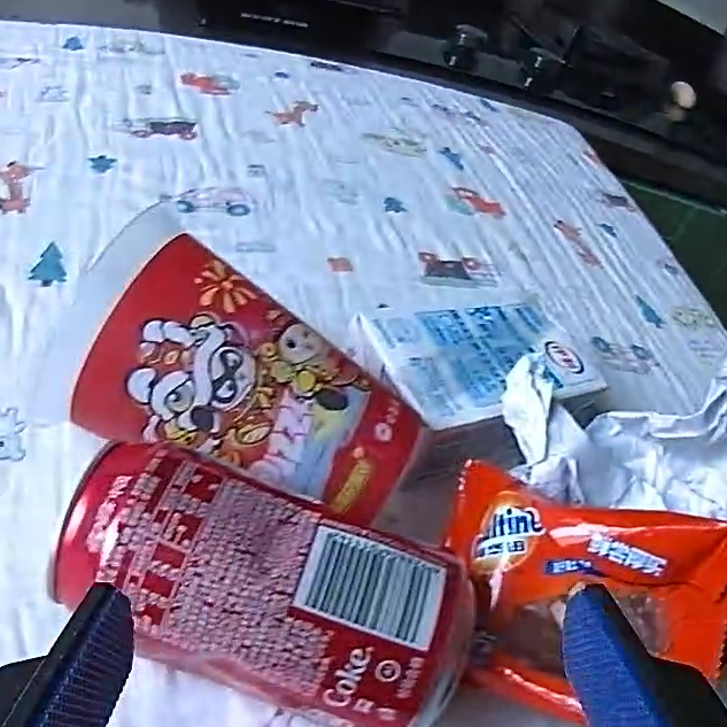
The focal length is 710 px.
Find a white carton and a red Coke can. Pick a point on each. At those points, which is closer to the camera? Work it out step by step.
White carton: pixel (459, 347), depth: about 29.2 cm
Red Coke can: pixel (276, 600), depth: about 17.2 cm
Compare the depths: 17.2 < 29.2
Answer: red Coke can
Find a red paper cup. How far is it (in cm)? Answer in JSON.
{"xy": [230, 381], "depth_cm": 21.3}
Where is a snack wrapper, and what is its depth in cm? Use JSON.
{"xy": [609, 565], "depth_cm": 20.8}
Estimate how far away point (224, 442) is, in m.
0.22
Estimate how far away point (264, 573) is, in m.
0.17
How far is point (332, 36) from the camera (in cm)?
66.5
